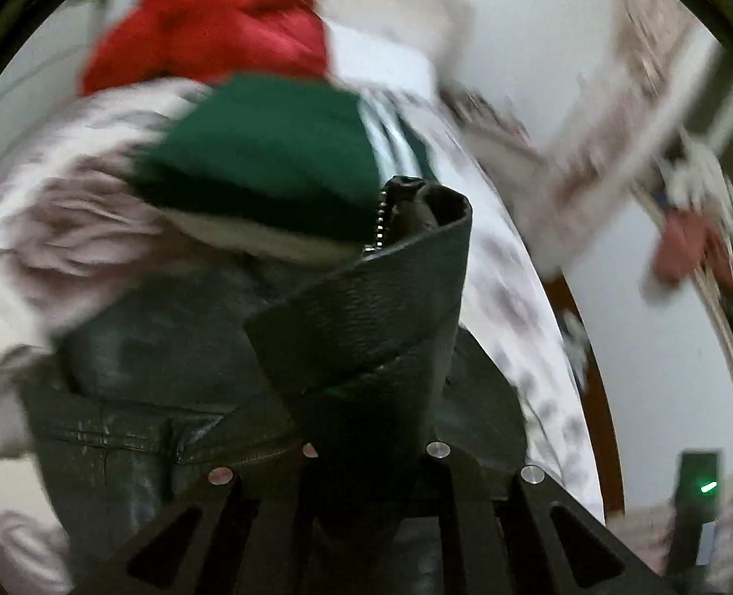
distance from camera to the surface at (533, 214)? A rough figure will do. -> 163 cm
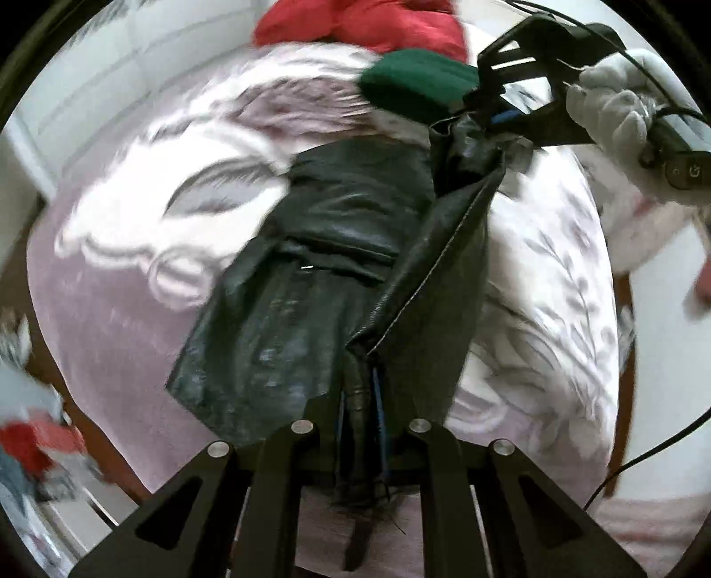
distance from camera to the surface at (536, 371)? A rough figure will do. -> 31 cm
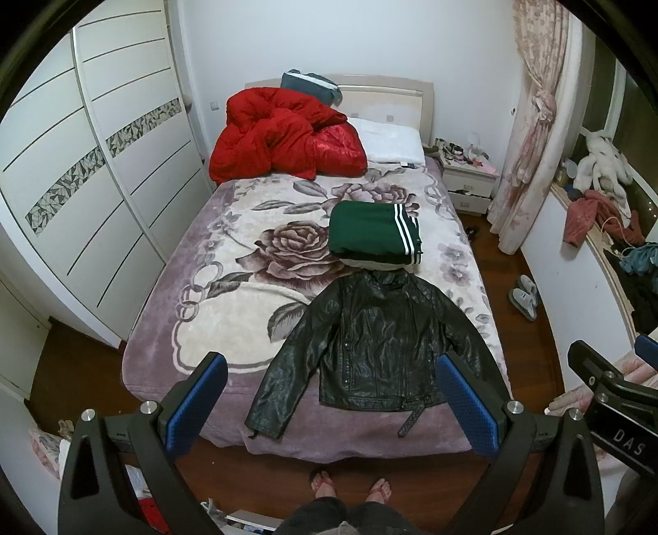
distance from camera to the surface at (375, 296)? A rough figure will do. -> 81 cm
